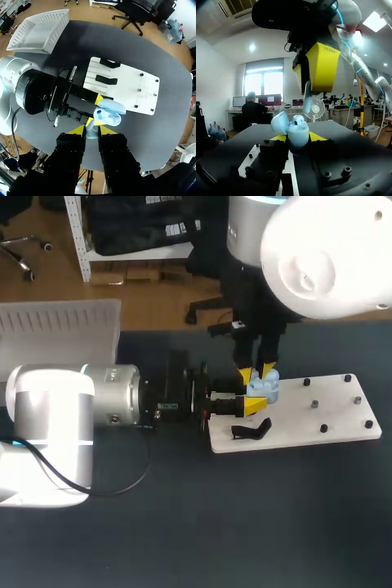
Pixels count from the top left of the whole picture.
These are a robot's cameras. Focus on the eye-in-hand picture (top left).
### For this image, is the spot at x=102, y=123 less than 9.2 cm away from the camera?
nope

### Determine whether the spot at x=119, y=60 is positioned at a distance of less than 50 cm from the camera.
yep

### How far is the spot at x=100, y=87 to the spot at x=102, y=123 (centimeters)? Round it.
The segment joining the spot at x=100, y=87 and the spot at x=102, y=123 has a length of 16 cm.

